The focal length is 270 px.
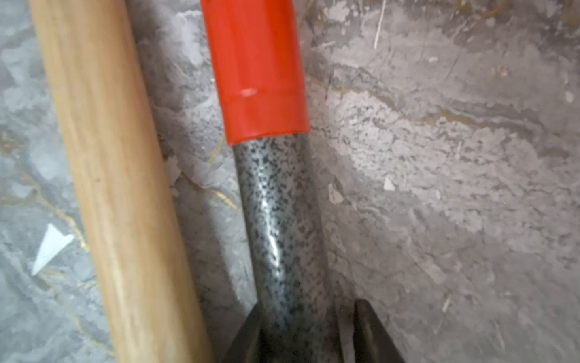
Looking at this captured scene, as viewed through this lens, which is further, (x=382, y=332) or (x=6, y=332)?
(x=6, y=332)

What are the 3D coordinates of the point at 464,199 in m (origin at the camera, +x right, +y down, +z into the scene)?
(0.062, 0.006, 0.092)

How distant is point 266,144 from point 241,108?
1.2 centimetres

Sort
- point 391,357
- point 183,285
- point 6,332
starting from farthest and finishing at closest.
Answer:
1. point 6,332
2. point 183,285
3. point 391,357

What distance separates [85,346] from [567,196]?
17.9 centimetres

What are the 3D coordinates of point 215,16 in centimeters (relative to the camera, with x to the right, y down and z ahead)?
(-2.0, -4.3, 7.5)

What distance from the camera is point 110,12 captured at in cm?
8.2

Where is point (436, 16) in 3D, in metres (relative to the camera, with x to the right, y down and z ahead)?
(0.051, -0.054, 0.087)

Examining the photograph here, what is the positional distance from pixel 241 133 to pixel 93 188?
1.72 inches

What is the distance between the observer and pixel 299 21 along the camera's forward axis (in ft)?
0.300

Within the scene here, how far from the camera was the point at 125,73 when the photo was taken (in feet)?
0.272

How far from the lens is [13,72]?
101mm

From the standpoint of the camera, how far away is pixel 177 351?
8.4 cm

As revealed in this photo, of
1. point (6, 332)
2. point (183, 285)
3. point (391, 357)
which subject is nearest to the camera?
point (391, 357)

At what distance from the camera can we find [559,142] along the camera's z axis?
87mm

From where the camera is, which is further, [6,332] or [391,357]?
[6,332]

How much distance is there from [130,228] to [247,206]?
33 mm

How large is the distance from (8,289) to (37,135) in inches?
2.05

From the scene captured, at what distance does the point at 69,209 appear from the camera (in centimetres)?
10.4

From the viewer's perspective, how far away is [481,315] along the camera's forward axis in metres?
0.095

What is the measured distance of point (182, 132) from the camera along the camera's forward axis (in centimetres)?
9.8

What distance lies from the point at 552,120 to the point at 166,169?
0.451ft
